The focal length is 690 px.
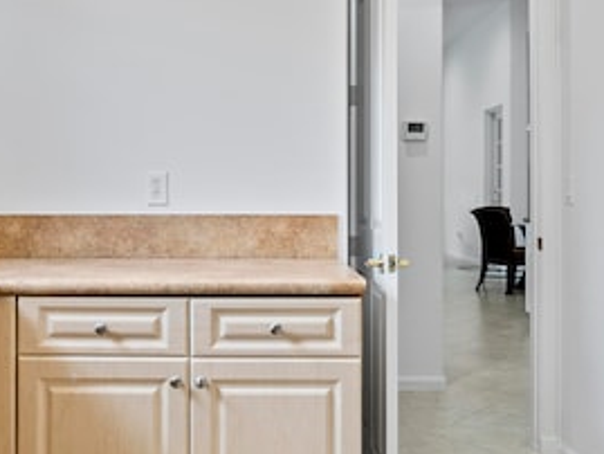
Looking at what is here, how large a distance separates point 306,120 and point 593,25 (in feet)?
4.00

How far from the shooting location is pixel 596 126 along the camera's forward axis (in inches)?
106

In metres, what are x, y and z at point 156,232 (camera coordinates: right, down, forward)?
(-0.51, 0.02, 2.35)

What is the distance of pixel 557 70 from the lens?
2.99 metres

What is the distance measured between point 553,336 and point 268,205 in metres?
1.48

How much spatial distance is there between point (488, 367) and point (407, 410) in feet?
3.66

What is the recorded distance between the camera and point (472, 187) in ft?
33.6

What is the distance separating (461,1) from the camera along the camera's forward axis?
316 inches

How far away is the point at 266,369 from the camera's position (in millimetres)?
1844

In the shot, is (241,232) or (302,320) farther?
(241,232)

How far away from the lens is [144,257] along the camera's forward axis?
2337 mm

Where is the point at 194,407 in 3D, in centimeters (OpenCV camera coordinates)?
(-29, 47, 183)

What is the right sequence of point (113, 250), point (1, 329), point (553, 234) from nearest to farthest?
point (1, 329) < point (113, 250) < point (553, 234)

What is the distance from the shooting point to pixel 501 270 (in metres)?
9.18

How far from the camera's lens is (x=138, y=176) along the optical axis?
7.72 feet

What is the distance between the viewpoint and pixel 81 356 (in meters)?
1.81

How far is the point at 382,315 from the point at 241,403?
633 millimetres

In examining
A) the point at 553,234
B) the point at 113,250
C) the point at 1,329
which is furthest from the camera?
the point at 553,234

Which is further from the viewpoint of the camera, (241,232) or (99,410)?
(241,232)

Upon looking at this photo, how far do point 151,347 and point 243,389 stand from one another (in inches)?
10.6

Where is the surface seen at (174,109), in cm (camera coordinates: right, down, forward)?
(-45, -41, 236)

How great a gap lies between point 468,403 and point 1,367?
2.68 metres
